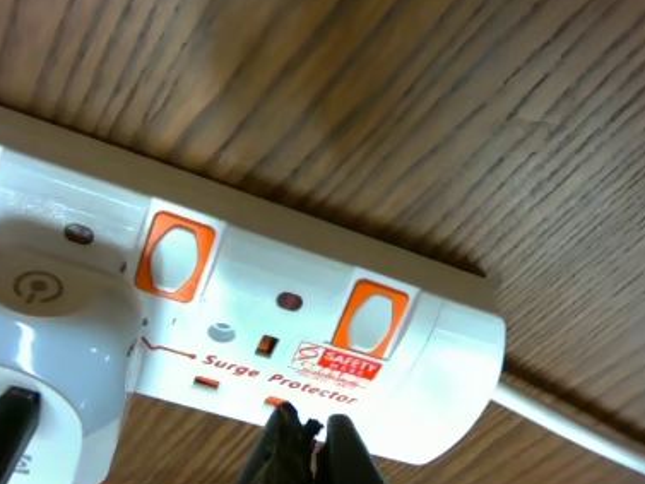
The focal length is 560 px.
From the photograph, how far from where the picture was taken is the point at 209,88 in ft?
0.459

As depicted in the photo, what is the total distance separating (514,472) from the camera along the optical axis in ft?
0.772

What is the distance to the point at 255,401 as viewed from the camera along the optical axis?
0.170 meters

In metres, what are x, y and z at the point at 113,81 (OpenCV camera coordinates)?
(-0.052, -0.040, 0.139)

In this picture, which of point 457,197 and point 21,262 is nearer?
point 21,262

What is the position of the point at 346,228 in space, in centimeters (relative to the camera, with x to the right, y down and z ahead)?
(0.7, -0.4, 16.3)

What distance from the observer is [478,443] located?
224 millimetres

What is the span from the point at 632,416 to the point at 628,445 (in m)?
0.013

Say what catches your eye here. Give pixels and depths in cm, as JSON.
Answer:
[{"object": "strip", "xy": [209, 276], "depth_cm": 14.3}, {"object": "adapter", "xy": [21, 360], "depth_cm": 11.2}]

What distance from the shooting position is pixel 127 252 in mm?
139

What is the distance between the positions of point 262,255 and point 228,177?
2.6cm

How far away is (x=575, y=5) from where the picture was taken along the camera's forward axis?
0.129m

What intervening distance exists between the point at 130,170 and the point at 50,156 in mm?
19

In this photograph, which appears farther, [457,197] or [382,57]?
[457,197]

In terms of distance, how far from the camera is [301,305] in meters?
0.149

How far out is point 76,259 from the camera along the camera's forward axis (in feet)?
0.450

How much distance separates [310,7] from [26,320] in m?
0.092
